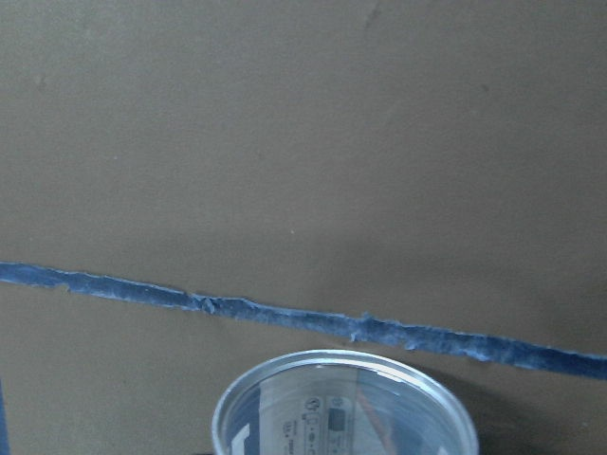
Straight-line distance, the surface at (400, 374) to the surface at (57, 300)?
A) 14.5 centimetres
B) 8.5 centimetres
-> A
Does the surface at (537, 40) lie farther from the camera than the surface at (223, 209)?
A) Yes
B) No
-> B
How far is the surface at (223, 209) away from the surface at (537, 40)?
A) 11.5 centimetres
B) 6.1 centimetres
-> A
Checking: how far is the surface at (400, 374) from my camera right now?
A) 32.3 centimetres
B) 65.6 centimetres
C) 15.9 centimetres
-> C
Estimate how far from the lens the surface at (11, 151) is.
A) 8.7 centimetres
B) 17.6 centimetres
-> B
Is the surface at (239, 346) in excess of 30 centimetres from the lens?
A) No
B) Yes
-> A
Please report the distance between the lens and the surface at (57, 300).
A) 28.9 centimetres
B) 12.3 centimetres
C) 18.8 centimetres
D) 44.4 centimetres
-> C
